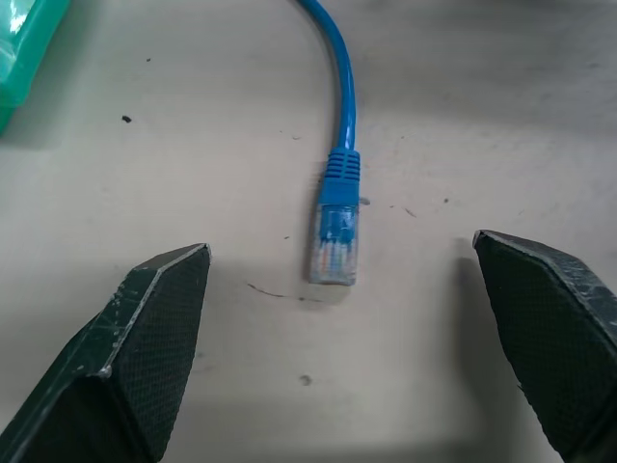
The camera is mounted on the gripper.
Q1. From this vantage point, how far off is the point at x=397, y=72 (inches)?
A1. Looks like 5.0 inches.

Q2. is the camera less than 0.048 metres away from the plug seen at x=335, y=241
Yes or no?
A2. no

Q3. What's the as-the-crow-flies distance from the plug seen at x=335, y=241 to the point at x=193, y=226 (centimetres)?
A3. Straight line: 4.1 centimetres.

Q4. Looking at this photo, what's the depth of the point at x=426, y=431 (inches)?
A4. It's roughly 3.5 inches from the lens.

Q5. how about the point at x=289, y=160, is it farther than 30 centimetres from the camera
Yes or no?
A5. no

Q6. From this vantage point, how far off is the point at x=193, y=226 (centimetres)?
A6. Around 10.9 centimetres.

